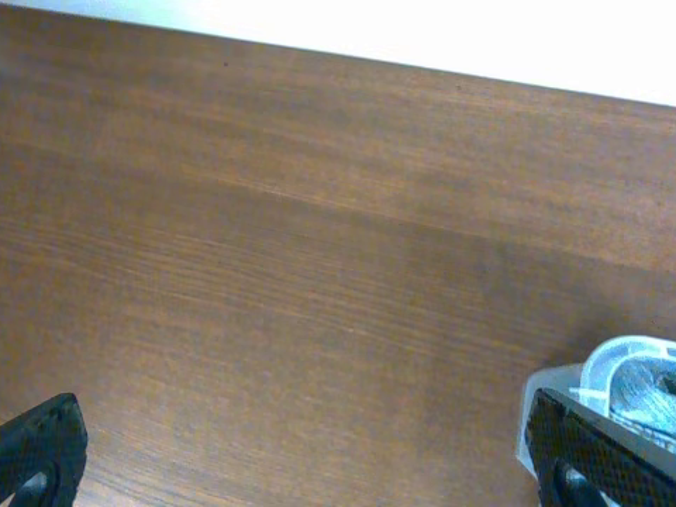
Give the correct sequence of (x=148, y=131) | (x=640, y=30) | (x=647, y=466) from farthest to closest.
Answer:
(x=148, y=131)
(x=640, y=30)
(x=647, y=466)

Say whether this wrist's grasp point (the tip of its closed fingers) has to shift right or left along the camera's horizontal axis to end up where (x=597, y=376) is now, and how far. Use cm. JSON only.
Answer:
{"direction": "right", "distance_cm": 13.6}

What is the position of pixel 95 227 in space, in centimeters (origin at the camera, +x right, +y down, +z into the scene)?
(-22.1, -2.4, 40.0)

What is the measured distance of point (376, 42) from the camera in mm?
411

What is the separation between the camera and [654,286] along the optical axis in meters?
0.377

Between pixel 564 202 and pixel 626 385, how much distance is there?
0.200 metres

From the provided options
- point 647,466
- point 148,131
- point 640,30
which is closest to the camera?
point 647,466

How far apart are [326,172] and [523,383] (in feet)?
0.774

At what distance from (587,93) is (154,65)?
40.5cm

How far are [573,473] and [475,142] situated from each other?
361 mm

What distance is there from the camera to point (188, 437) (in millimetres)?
358

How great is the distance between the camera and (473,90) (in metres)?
0.421

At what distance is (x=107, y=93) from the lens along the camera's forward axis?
1.417ft

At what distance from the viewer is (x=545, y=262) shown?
38.4 cm

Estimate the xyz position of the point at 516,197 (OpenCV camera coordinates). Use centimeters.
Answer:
(15.0, -4.7, 39.7)

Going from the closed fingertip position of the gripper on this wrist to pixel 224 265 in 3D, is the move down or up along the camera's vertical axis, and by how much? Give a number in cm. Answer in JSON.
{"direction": "up", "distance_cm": 2.4}

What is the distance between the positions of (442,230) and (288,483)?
0.238m

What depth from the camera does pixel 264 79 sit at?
0.430 meters

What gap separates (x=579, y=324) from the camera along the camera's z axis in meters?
0.372

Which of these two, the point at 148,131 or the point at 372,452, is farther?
the point at 148,131

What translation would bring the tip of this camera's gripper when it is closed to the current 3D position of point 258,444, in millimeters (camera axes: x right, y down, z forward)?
(-56, 116, 261)

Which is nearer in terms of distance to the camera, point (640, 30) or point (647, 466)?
point (647, 466)

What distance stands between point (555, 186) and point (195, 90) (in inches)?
13.28

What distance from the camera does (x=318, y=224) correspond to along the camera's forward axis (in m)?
0.396

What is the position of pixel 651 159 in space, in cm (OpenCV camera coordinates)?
(26.5, -7.9, 40.2)

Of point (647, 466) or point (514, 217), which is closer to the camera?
point (647, 466)

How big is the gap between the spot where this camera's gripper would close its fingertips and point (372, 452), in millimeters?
286
